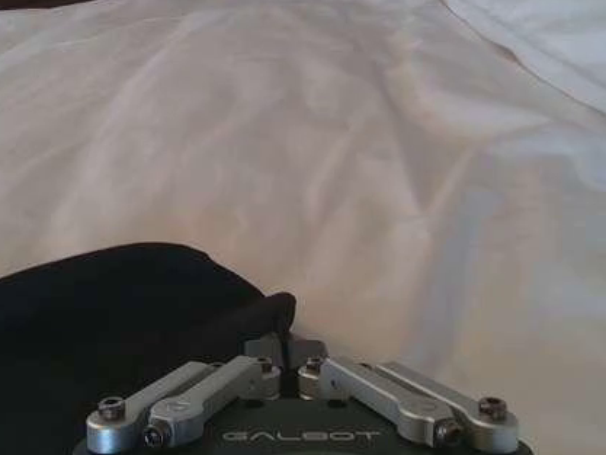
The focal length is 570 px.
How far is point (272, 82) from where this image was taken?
0.547m

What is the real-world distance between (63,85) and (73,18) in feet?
1.483

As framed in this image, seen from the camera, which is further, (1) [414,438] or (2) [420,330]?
(2) [420,330]

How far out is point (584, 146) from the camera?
0.364 m

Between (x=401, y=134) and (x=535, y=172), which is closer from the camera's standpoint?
(x=535, y=172)

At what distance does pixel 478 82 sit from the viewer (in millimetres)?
484

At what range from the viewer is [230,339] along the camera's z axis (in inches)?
9.92

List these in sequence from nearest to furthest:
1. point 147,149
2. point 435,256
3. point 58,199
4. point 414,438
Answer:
point 414,438
point 435,256
point 58,199
point 147,149

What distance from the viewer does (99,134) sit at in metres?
0.496

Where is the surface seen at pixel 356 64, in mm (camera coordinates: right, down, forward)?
(52, -161, 567)

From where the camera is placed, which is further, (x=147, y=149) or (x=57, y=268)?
(x=147, y=149)

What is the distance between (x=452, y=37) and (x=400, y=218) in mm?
345

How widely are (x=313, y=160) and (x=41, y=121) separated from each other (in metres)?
0.307

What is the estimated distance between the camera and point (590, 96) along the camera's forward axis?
0.407 m

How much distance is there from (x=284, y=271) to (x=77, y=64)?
21.46 inches

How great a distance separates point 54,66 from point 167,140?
1.234 feet

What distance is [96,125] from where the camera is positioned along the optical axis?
20.25 inches

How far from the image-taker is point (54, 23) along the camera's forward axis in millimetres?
1000

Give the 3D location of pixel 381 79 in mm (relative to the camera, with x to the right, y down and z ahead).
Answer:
(72, -137, 531)

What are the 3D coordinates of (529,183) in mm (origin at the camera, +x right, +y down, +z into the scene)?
(131, -26, 342)

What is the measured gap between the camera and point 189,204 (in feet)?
1.251

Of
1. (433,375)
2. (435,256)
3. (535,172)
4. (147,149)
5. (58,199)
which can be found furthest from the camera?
(147,149)

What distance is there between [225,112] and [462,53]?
0.236m
